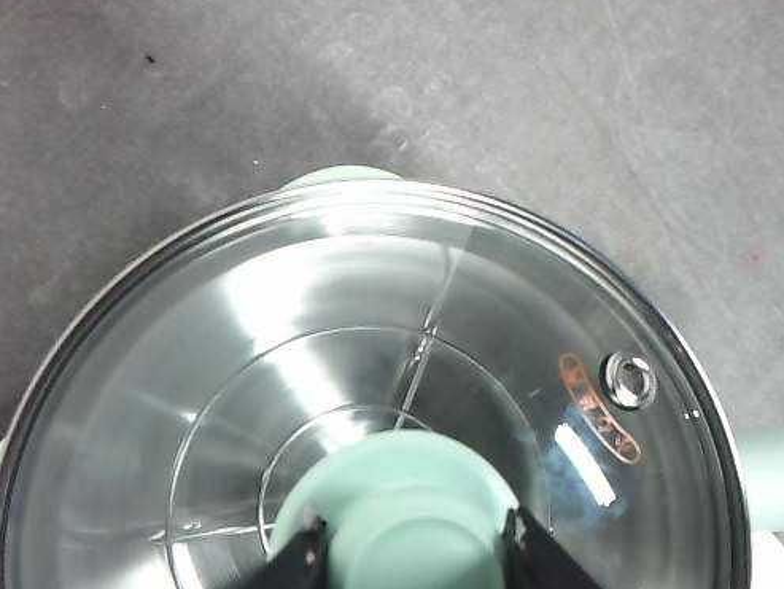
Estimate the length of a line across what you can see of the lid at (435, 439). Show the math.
Actual size ≈ 15.1 cm
Opposite edges: (0, 473), (721, 417)
Size in pixels = √((721 − 0)² + (473 − 417)²) = 723 px
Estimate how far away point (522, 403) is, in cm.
18.0
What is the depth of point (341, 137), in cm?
30.4
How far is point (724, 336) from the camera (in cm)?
32.3
